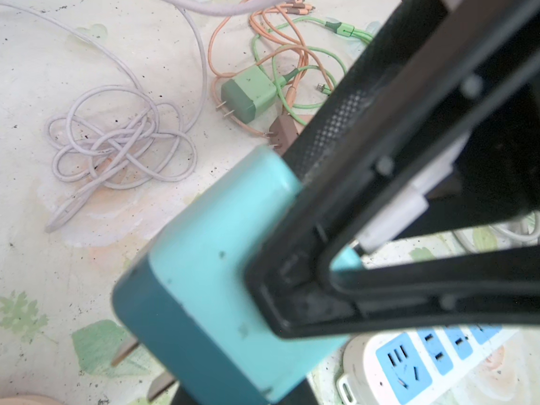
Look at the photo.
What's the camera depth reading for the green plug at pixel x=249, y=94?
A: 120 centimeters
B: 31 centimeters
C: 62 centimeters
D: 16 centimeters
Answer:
B
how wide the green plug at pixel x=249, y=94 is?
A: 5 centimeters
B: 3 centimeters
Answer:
A
